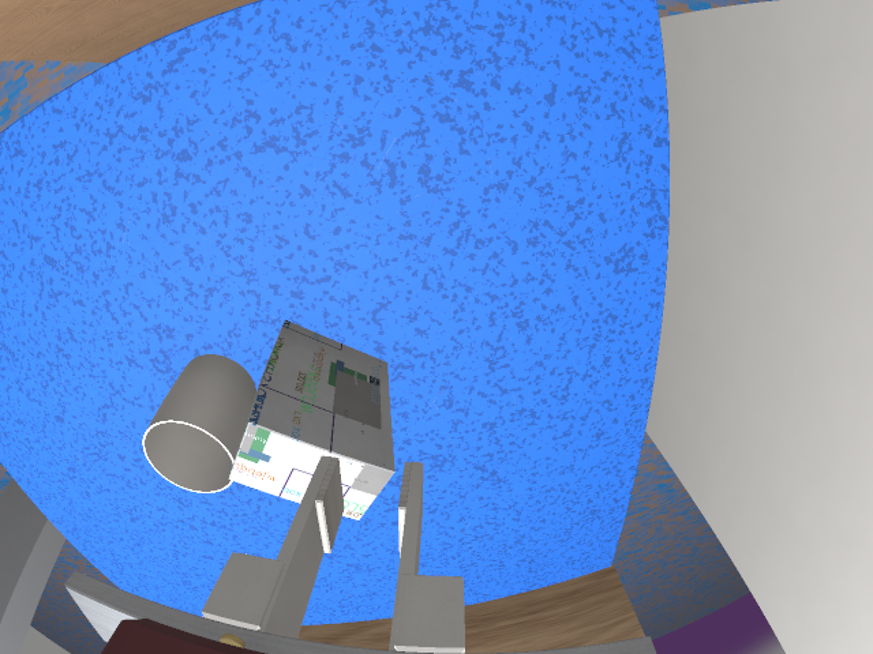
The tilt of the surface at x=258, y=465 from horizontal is 0°.
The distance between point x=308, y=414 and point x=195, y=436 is 156 mm.
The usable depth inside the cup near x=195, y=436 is 83 mm.
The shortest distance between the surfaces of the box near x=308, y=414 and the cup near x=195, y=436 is 12 mm.
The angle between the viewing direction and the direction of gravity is 29°.
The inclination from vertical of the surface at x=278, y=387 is 0°.
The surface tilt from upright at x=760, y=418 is 0°.
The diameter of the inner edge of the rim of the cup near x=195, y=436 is 70 mm.
